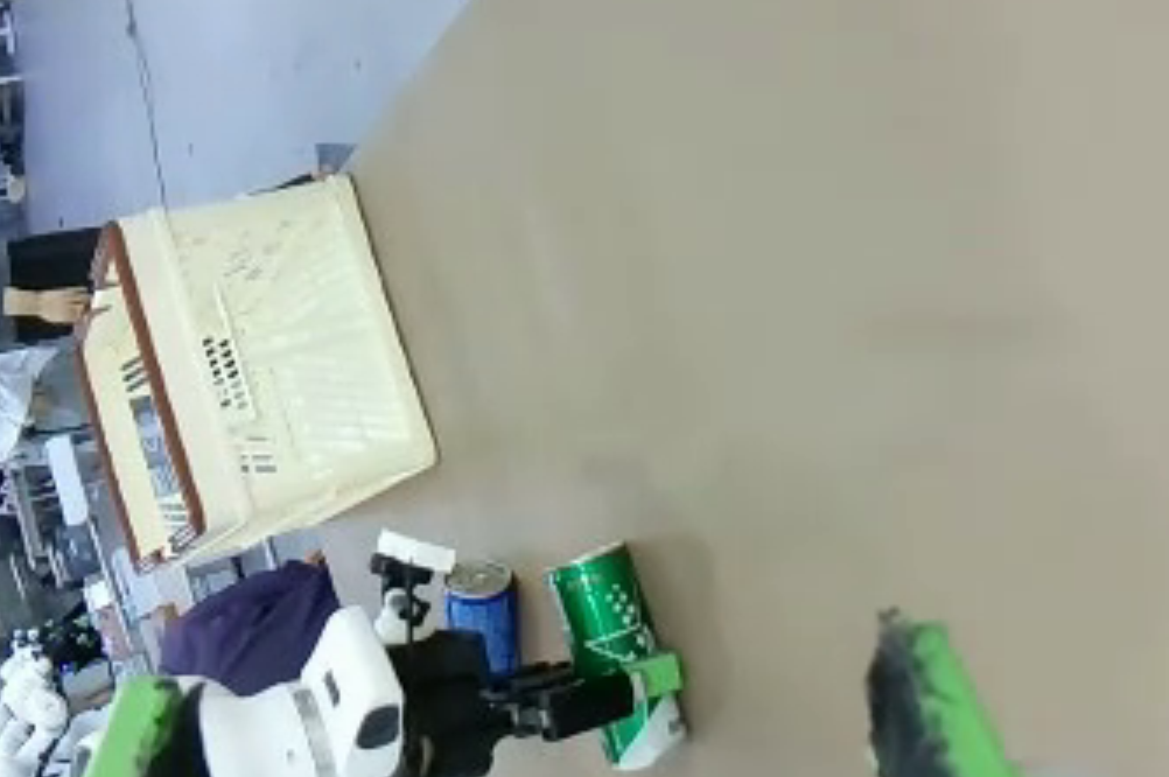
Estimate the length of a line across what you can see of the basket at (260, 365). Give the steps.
Physical size ~ 26.6 cm
Edges: (194, 207), (296, 527)
Size in the image = sqrt((296 - 194)**2 + (527 - 207)**2) = 336 px
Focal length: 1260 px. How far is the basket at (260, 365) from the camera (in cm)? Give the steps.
Depth = focal length * physical size / size in the image = 1260 * 26.6 / 336 = 99.8 cm
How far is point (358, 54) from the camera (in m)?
3.374
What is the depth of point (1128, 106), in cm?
40.8
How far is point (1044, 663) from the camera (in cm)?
49.7
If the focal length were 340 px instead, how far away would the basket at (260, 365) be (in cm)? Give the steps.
Depth = focal length * physical size / size in the image = 340 * 26.6 / 336 = 26.9 cm
